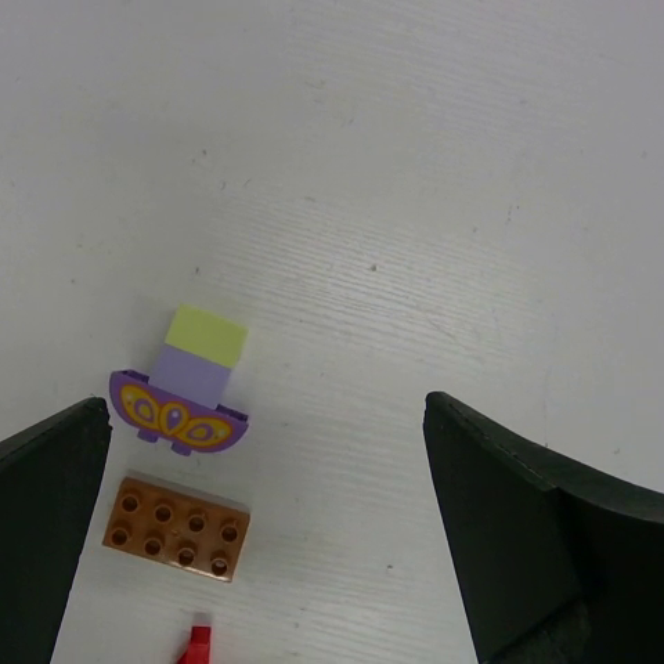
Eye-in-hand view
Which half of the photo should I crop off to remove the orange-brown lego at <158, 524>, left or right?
left
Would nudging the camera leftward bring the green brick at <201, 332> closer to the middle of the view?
yes
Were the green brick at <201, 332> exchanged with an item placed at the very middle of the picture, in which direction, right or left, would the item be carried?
left
